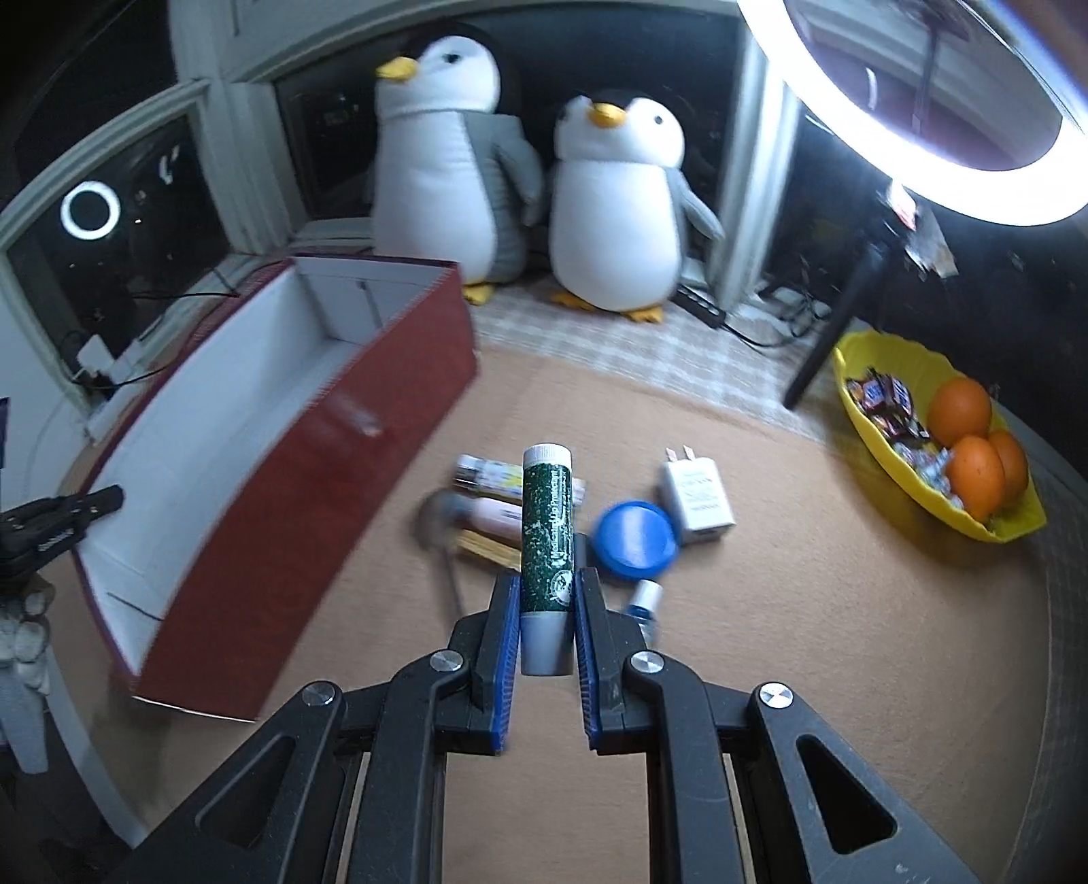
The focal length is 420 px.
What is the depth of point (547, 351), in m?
0.343
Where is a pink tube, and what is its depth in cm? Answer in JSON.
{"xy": [494, 513], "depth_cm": 23.9}
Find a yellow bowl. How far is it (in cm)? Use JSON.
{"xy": [878, 443], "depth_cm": 23.0}
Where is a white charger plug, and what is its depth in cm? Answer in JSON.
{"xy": [696, 500], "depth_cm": 23.5}
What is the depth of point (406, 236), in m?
0.335
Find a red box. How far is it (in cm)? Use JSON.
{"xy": [327, 436], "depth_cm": 19.4}
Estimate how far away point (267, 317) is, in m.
0.290
